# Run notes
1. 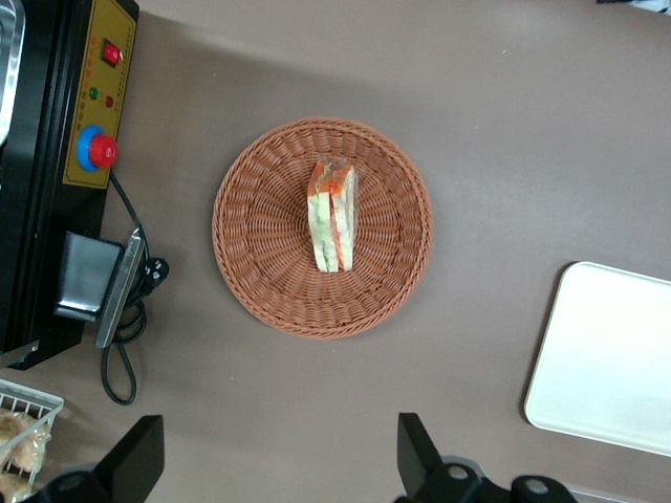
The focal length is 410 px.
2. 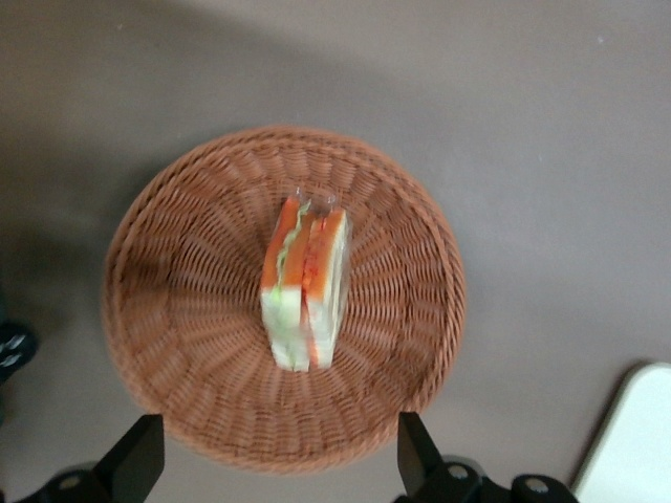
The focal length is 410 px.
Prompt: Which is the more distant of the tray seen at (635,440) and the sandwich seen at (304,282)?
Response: tray

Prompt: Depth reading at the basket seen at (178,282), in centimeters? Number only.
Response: 35.1

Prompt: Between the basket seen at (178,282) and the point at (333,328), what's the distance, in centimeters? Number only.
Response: 14.7

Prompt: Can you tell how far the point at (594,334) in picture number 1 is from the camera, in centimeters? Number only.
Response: 61.2

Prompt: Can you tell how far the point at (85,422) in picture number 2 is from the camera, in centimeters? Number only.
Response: 38.7

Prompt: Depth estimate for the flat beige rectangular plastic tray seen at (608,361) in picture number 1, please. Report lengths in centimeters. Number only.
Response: 61.6

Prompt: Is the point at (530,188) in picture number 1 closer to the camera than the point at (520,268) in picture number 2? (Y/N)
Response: N.

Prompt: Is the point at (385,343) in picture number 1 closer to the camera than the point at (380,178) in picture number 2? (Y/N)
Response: N.

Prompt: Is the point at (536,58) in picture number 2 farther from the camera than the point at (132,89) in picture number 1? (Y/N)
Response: N.

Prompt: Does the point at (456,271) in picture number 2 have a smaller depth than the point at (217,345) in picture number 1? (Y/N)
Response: Y.

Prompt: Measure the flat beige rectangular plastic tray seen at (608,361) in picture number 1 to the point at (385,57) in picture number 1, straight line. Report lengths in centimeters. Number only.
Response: 56.4

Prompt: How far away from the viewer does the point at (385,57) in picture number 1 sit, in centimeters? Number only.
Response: 57.6

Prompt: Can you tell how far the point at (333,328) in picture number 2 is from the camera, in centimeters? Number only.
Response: 29.9

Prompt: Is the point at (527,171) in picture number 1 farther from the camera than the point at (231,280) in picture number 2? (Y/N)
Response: Y.

